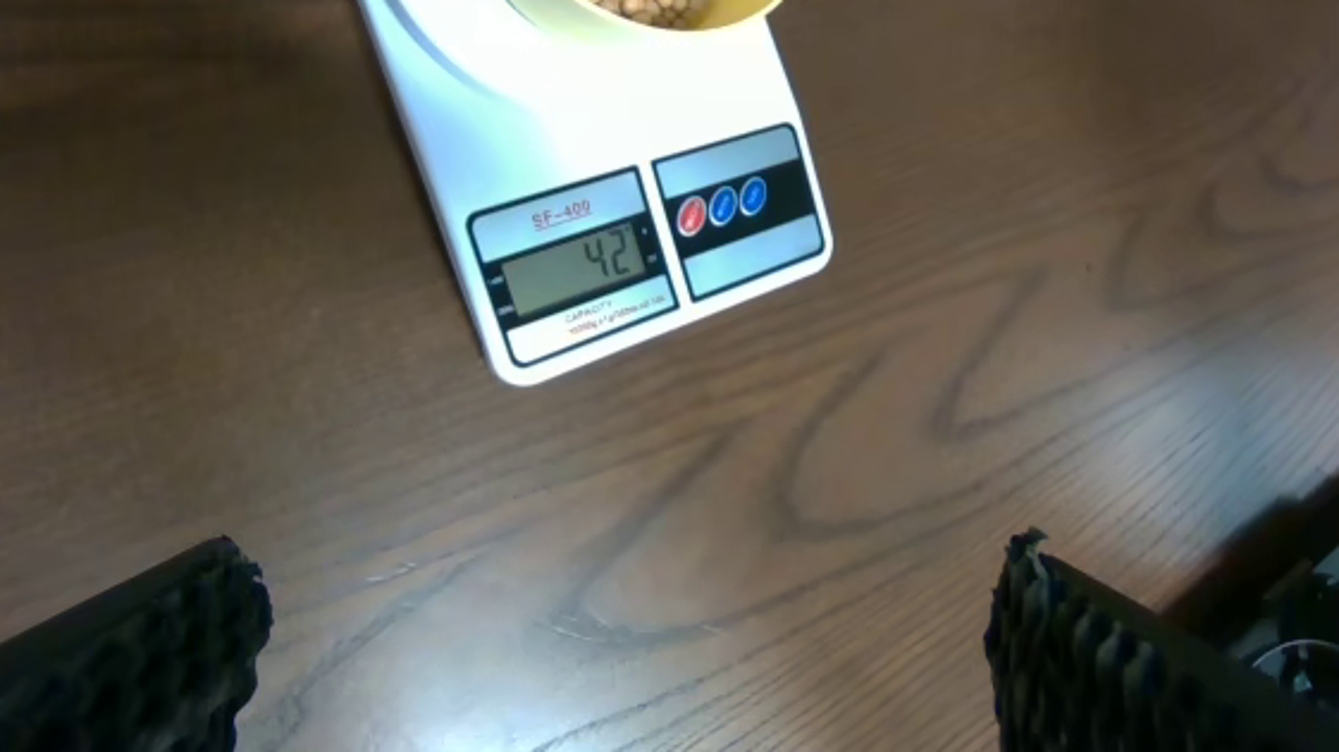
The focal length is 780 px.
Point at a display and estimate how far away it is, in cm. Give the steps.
Pixel: (593, 261)
Edges: (512, 290), (639, 246)
Span in the image = sqrt((639 - 512)^2 + (290 - 246)^2) = 134 px
True span: about 5.0 cm
Distance from the camera = focal length * true span / span in the image = 780 * 5.0 / 134 = 29.1 cm
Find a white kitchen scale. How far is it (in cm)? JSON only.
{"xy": [614, 156], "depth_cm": 28.2}
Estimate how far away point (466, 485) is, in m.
0.271
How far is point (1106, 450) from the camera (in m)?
0.396
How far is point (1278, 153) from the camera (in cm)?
48.4
